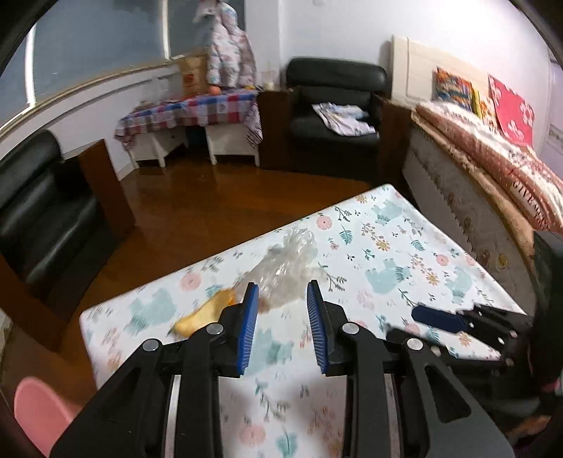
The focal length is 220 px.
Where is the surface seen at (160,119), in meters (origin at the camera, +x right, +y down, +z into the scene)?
(-0.917, -0.842, 1.285)

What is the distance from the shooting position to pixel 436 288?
21.3 cm

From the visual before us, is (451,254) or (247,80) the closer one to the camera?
(451,254)

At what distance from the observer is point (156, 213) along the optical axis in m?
1.13

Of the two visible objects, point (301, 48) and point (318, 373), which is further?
point (301, 48)

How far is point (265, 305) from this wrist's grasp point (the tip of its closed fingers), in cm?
8.8

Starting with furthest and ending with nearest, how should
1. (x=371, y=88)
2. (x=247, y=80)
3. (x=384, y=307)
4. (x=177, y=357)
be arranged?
(x=247, y=80) > (x=371, y=88) > (x=384, y=307) > (x=177, y=357)

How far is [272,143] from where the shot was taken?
128.6cm

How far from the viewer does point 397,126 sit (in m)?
1.02

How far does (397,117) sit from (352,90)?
555 mm

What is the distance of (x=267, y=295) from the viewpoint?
0.19 metres

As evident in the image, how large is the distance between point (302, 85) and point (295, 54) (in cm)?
37.2

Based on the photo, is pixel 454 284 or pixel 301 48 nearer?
pixel 454 284

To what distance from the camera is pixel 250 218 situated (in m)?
1.08

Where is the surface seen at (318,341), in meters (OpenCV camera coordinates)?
(0.015, 0.046, 0.083)

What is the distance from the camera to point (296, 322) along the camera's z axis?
197 mm

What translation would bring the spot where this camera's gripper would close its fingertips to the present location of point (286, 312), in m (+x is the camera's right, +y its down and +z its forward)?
(0.004, 0.045, 0.074)

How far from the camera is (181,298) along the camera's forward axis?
0.20m

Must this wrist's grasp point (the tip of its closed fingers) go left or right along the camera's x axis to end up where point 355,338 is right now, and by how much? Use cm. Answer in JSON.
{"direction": "right", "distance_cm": 2.7}

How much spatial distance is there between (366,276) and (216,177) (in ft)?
4.47

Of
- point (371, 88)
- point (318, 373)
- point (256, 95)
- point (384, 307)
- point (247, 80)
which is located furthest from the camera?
point (247, 80)

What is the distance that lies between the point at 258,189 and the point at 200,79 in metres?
1.06

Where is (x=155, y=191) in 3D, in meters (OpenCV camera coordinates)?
(-0.906, -0.289, 1.328)

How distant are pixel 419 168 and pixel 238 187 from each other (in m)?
1.06

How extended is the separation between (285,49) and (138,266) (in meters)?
1.92

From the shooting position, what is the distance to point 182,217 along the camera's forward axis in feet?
3.60

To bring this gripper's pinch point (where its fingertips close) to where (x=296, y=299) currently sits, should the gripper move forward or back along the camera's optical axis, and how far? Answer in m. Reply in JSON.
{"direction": "forward", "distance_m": 0.084}
